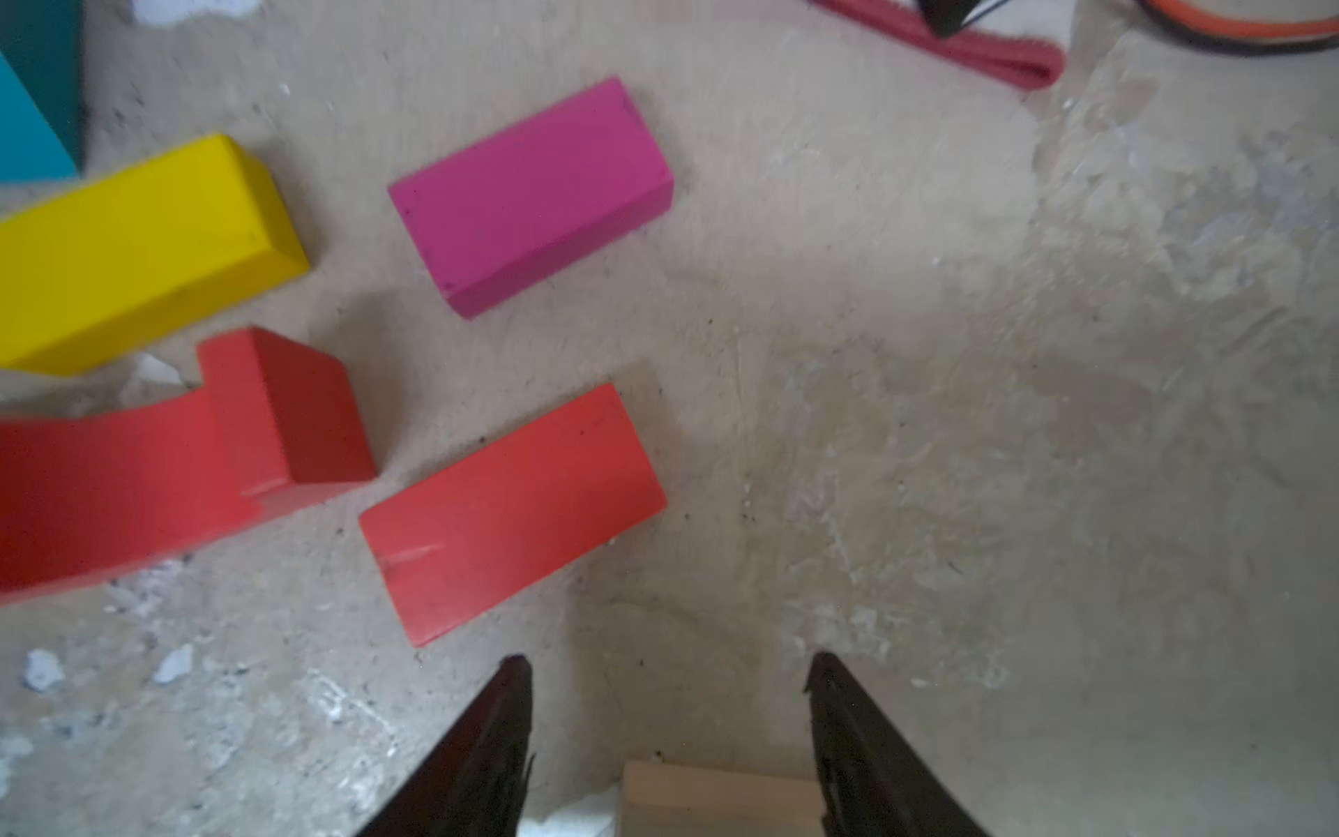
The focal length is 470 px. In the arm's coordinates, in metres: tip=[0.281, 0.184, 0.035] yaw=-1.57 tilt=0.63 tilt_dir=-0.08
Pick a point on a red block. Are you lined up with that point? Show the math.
Red block: pixel (560, 486)
Spot straight below the gripper: (657, 651)
Offset right in the image ≈ -0.022 m
Offset up in the image ≈ 0.037 m
Image right, in the arm's axes = (cos(yaw), sin(yaw)) = (cos(-1.57), sin(-1.57)) = (0.001, -1.000)
Image up, in the arm's axes = (-sin(yaw), cos(yaw)) = (1.000, 0.001)
Move = offset right × image right + offset up × image up = -0.022 × (0.001, -1.000) + 0.037 × (1.000, 0.001) = (0.037, 0.022) m
New position = tip + move = (0.281, 0.184) + (0.037, 0.022) = (0.318, 0.206) m
Distance to move = √(0.037² + 0.022²) = 0.043 m
Lined up (within 0.02 m)? 0.043 ≥ 0.02, so no
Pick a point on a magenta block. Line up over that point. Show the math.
Magenta block: pixel (565, 181)
Spot straight below the gripper: (657, 651)
Offset right in the image ≈ -0.022 m
Offset up in the image ≈ 0.103 m
Image right, in the arm's axes = (cos(yaw), sin(yaw)) = (cos(-1.57), sin(-1.57)) = (0.001, -1.000)
Image up, in the arm's axes = (-sin(yaw), cos(yaw)) = (1.000, 0.001)
Move = offset right × image right + offset up × image up = -0.022 × (0.001, -1.000) + 0.103 × (1.000, 0.001) = (0.103, 0.022) m
New position = tip + move = (0.281, 0.184) + (0.103, 0.022) = (0.384, 0.206) m
Distance to move = √(0.103² + 0.022²) = 0.105 m
Lined up already (within 0.02 m)? 0.105 ≥ 0.02, so no
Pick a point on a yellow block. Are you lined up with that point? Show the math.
Yellow block: pixel (123, 259)
Spot straight below the gripper: (657, 651)
Offset right in the image ≈ -0.115 m
Offset up in the image ≈ 0.082 m
Image right, in the arm's axes = (cos(yaw), sin(yaw)) = (cos(-1.57), sin(-1.57)) = (0.001, -1.000)
Image up, in the arm's axes = (-sin(yaw), cos(yaw)) = (1.000, 0.001)
Move = offset right × image right + offset up × image up = -0.115 × (0.001, -1.000) + 0.082 × (1.000, 0.001) = (0.082, 0.115) m
New position = tip + move = (0.281, 0.184) + (0.082, 0.115) = (0.363, 0.299) m
Distance to move = √(0.082² + 0.115²) = 0.141 m
Lined up (within 0.02 m)? 0.141 ≥ 0.02, so no
